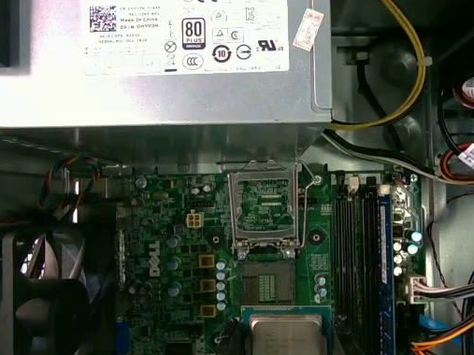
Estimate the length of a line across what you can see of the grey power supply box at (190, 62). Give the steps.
Actual size ≈ 11.8 cm
Edge pixels: (17, 62), (330, 62)
Size in the image = 330 - 17 = 313 px
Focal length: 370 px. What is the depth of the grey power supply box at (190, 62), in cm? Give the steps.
Distance = focal length * actual size / size in the image = 370 * 11.8 / 313 = 13.9 cm
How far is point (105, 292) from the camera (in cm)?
22.4
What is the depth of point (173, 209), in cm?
27.9
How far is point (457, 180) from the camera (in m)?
0.258
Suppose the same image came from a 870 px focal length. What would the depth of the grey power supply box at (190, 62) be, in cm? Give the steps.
Distance = focal length * actual size / size in the image = 870 * 11.8 / 313 = 32.8 cm
